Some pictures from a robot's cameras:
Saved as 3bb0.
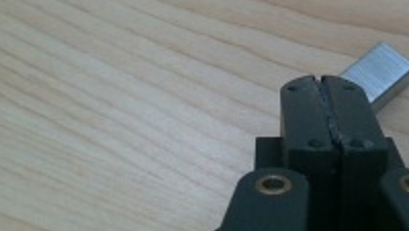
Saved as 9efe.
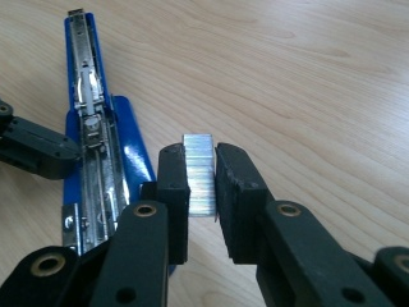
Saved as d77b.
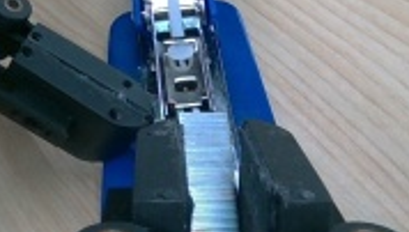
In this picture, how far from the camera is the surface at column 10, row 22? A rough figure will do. approx. 13 cm
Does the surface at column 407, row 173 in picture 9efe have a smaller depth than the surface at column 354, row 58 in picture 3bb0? no
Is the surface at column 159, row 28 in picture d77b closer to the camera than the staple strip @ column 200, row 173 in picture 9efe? no
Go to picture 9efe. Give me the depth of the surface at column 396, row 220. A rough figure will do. approx. 16 cm
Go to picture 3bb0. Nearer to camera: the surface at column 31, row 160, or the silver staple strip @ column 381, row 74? the silver staple strip @ column 381, row 74
